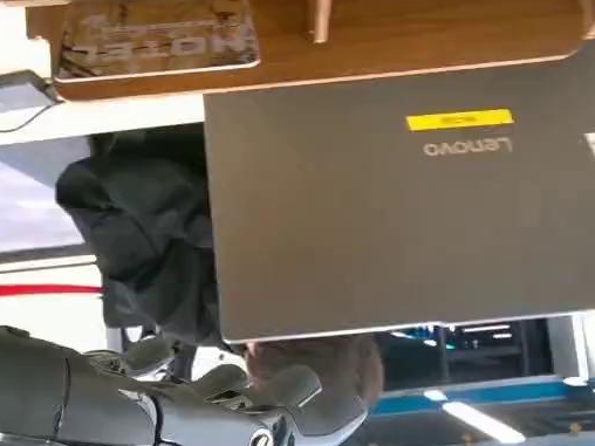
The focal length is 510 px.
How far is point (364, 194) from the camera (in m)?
0.335
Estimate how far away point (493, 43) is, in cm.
18.2
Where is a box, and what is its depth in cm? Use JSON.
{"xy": [437, 23], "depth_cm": 18.5}
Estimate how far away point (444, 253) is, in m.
0.315
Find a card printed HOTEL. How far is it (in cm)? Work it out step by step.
Position in the image: (156, 35)
Endpoints: (54, 42), (254, 29)
Apparent size = √((254 − 54)² + (42 − 29)²) = 200 px
True size ≈ 5.7 cm
Depth = focal length × true size / apparent size = 510 × 5.7 / 200 = 14.5 cm
